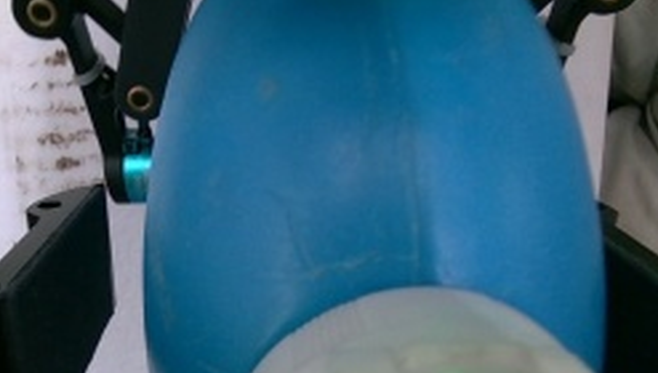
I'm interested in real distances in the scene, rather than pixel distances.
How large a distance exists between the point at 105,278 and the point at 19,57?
0.177 metres

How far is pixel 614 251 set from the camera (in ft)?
0.285

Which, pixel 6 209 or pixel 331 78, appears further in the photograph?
pixel 6 209

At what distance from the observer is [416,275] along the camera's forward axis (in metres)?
0.054

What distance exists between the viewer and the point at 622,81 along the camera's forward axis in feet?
1.463

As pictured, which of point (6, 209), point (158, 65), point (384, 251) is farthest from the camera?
point (6, 209)

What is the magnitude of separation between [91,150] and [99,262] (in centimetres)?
16.1

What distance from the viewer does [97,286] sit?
0.323 feet

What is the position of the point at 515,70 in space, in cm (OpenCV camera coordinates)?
(1.9, -1.2, 6.2)

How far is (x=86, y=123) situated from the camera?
0.802 ft

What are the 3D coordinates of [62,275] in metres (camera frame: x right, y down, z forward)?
(-0.040, 0.013, 0.082)

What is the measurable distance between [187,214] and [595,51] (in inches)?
10.09

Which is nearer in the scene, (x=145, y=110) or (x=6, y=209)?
(x=145, y=110)

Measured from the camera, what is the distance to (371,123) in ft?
0.183

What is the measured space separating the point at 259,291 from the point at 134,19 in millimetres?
69

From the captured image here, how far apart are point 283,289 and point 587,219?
0.034 m

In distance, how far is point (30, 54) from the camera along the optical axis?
9.38 inches

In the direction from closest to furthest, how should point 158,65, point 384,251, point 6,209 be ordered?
point 384,251
point 158,65
point 6,209

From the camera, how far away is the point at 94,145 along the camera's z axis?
9.70 inches

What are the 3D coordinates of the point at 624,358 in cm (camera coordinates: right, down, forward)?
(4.0, 2.3, 8.2)

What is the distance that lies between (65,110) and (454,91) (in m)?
0.226

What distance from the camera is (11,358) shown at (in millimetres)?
68

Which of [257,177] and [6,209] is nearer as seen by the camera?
[257,177]
